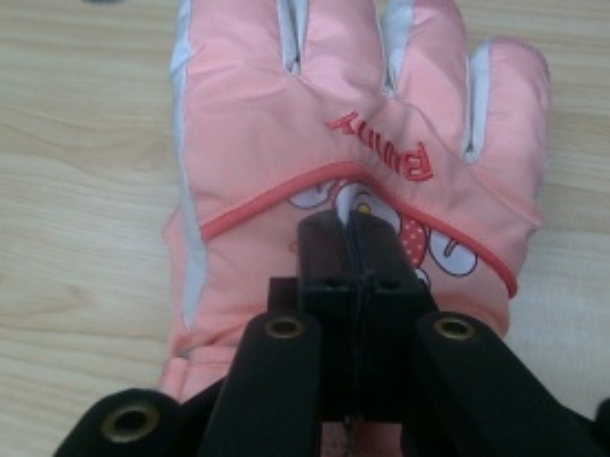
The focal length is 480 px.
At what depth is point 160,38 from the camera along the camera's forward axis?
0.214m

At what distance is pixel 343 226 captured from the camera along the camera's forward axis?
101 mm

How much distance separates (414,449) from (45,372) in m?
0.125

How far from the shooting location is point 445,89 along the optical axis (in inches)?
5.16

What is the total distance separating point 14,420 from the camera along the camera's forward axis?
0.471 feet

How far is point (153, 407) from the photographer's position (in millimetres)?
58

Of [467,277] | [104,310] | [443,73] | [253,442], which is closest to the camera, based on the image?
[253,442]

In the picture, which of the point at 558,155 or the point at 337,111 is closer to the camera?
the point at 337,111

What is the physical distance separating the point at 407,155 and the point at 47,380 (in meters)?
0.128

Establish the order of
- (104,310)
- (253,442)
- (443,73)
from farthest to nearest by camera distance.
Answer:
(104,310) > (443,73) > (253,442)

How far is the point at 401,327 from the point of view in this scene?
77 millimetres

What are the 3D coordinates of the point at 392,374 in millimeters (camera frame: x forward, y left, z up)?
(78, -14, -24)

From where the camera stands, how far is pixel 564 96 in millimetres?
178

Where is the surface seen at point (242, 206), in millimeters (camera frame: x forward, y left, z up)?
(108, 14, 5)

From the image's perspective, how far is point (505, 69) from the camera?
0.453 feet

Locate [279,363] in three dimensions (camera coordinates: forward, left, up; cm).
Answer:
(6.5, 0.3, -1.8)

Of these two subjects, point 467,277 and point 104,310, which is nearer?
point 467,277

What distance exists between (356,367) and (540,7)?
0.188m

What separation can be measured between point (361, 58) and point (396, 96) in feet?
0.047

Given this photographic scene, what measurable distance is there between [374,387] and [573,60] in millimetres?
167

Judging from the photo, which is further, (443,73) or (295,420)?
(443,73)

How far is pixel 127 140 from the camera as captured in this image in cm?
18.9
